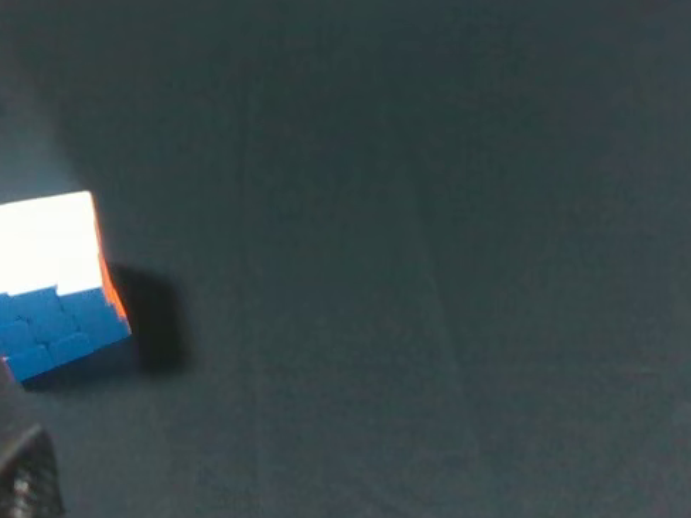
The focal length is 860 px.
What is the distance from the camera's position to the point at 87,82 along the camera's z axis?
536mm

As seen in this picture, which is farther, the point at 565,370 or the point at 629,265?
the point at 629,265

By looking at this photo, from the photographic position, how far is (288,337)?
42.4 cm

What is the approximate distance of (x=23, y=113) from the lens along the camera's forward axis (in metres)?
0.52

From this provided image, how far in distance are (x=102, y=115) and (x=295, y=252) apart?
0.16 metres

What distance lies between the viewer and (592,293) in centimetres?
44.8

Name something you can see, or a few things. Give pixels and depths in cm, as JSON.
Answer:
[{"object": "cube", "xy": [38, 283], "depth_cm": 36.9}]

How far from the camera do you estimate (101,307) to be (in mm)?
386

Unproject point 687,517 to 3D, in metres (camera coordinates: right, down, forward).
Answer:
(0.146, 0.111, 0.374)

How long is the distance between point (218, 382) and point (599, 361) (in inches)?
7.24

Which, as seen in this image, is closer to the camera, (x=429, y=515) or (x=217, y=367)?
(x=429, y=515)

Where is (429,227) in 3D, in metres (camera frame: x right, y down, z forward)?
(0.046, -0.018, 0.473)

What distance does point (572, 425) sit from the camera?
400 millimetres

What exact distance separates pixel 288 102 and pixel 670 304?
252 mm

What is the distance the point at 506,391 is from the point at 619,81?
0.25 meters

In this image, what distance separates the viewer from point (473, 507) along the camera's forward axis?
0.37m

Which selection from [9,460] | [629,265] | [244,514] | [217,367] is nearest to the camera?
[9,460]

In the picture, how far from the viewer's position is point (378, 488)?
1.236 ft
